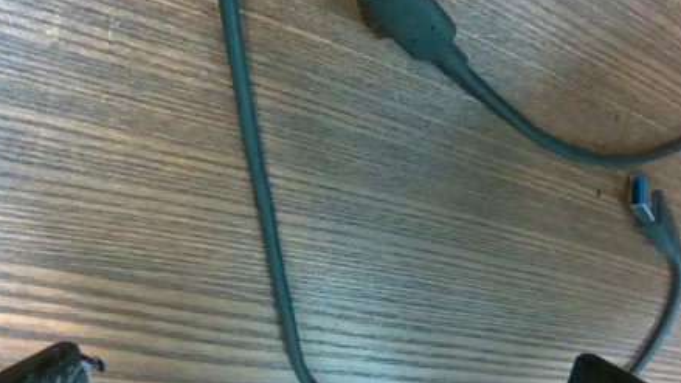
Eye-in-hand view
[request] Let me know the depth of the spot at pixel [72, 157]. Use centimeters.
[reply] 11 cm
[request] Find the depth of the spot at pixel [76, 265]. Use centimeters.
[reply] 12 cm
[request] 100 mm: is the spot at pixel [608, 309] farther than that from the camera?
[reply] yes
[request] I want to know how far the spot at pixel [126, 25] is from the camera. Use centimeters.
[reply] 10 cm
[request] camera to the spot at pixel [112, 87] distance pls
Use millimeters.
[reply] 109 mm
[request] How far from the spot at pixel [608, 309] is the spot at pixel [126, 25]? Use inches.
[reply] 8 in
